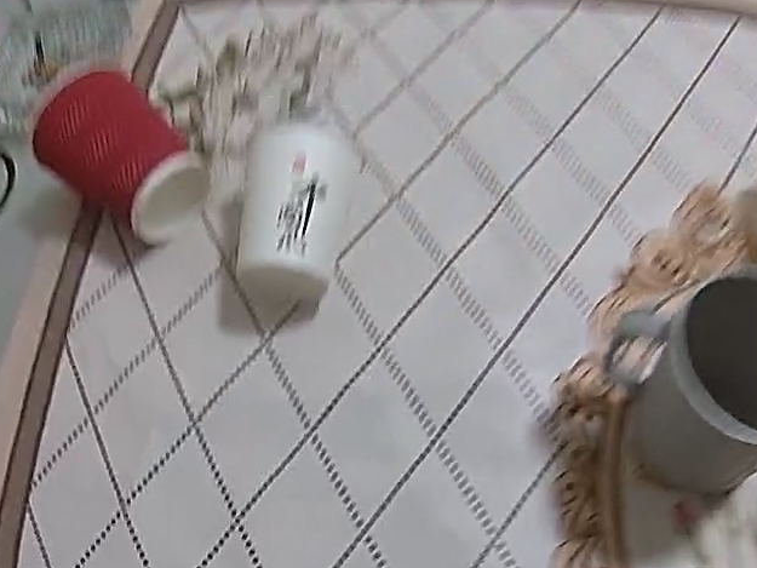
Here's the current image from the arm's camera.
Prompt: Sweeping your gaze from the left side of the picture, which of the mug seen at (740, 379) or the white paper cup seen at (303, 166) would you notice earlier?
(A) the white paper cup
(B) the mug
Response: A

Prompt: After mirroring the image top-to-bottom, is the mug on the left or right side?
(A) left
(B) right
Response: B

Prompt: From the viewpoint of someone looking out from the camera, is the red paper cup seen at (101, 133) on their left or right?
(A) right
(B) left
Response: B

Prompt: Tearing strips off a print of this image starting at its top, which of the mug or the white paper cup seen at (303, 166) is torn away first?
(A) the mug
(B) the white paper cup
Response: B

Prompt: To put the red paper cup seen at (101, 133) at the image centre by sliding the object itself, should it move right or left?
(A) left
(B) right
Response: B

